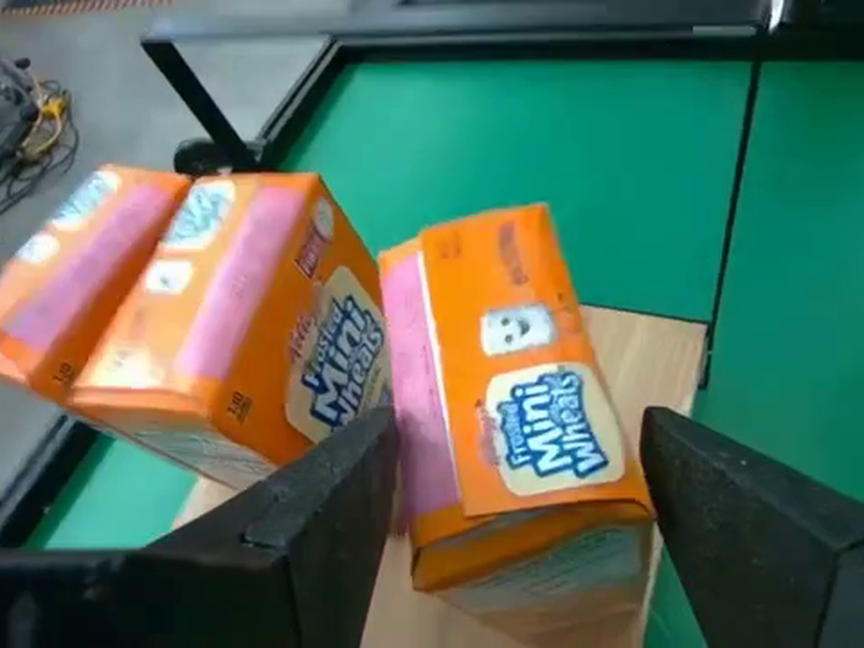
Operator: how far the orange box at (236, 368) from gripper fingers
[mm] Digits only.
Robot: 66
